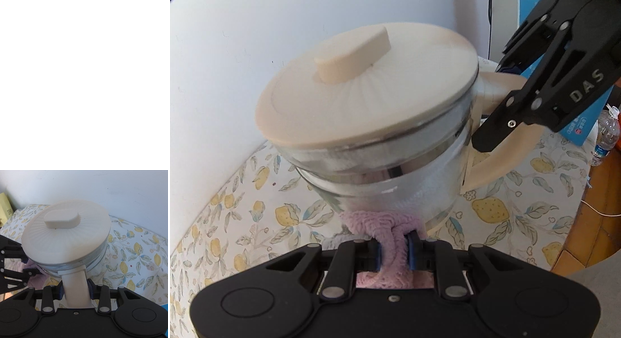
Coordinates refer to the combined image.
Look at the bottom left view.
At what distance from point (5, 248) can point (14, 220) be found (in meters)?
0.526

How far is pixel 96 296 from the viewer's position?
94 mm

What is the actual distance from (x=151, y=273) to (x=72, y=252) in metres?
0.288

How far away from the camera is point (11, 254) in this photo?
154 mm

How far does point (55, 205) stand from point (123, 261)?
24.8cm

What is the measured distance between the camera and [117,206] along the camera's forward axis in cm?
35.7

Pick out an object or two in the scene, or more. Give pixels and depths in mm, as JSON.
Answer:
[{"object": "yellow bag", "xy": [1, 209], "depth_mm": 541}, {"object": "cloth", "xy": [36, 281], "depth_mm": 196}, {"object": "handle", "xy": [74, 278], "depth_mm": 104}, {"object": "lid", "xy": [64, 238], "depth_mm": 111}]

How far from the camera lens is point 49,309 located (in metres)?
0.054

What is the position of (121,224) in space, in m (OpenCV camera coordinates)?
(0.159, -0.125, 0.372)

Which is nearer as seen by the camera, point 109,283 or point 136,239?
point 109,283

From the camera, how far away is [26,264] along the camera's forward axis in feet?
0.606

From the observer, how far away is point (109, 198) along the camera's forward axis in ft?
1.131

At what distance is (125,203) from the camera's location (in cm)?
32.5

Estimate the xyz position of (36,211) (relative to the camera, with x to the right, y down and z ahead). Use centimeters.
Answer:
(-29.8, -27.8, 51.7)

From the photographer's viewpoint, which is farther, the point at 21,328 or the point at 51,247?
the point at 51,247

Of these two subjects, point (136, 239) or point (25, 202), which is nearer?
point (136, 239)

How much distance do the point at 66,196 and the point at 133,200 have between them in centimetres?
32.3

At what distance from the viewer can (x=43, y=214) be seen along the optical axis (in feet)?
0.491
